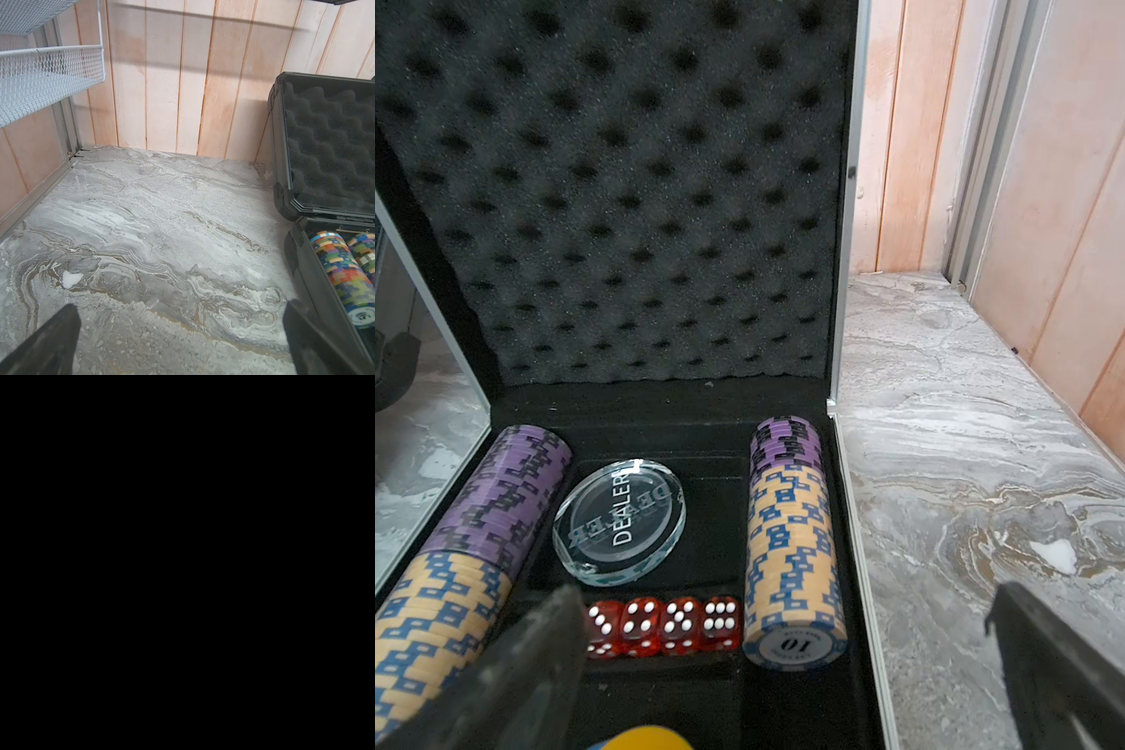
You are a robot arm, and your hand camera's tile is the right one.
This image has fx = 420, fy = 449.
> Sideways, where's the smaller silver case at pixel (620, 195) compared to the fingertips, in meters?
0.082 meters left
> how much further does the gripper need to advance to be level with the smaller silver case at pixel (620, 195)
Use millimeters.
145 millimeters
